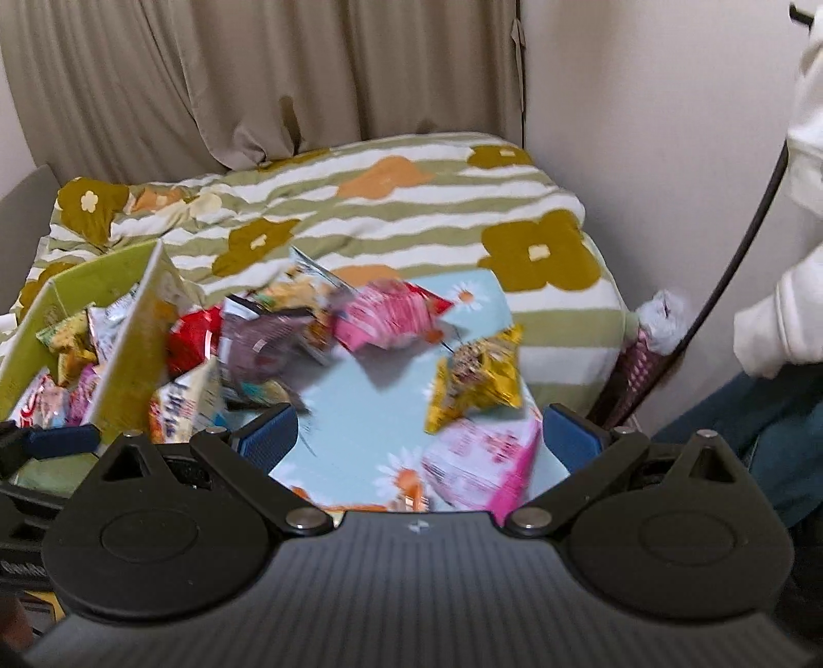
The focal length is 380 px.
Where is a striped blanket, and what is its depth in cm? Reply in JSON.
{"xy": [407, 207], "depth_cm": 97.4}
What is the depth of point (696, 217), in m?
0.627
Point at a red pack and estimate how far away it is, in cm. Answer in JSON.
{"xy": [387, 314], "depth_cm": 37.9}
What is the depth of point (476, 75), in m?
1.272
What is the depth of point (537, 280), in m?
0.743
